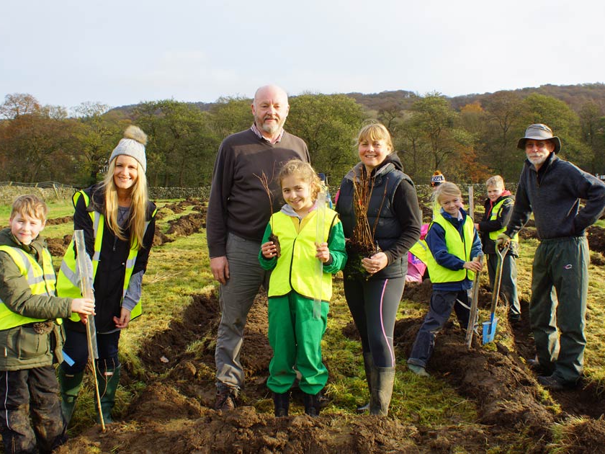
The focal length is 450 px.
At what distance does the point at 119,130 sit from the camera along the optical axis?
46.1 m

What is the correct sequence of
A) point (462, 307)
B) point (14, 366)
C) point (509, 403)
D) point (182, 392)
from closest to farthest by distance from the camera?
1. point (14, 366)
2. point (509, 403)
3. point (182, 392)
4. point (462, 307)

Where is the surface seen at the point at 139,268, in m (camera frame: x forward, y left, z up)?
(3.41, 1.21, -0.31)

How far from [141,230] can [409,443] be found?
2.26 m

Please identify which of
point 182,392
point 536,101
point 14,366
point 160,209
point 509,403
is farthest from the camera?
point 536,101

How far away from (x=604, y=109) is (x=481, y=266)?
6753 cm

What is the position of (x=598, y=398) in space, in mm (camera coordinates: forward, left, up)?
(3846, -2585, -1491)

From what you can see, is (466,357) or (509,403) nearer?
(509,403)

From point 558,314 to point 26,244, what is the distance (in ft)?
13.8

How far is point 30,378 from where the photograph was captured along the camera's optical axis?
2.80 meters

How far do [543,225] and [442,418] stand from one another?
195 centimetres

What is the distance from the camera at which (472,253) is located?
4770 mm

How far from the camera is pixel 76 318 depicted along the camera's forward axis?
3011 mm

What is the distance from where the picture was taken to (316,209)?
3116 mm

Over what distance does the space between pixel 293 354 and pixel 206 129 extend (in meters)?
43.9

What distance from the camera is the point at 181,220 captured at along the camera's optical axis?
15870mm

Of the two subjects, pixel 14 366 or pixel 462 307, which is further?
pixel 462 307

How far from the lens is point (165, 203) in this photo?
29.4 m

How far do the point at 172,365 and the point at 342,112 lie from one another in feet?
129

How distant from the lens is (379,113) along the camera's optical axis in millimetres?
47676

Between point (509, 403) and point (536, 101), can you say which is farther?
point (536, 101)

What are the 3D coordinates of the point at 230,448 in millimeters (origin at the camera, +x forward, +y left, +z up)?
(2394, 376, -1167)

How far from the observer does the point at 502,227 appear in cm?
600
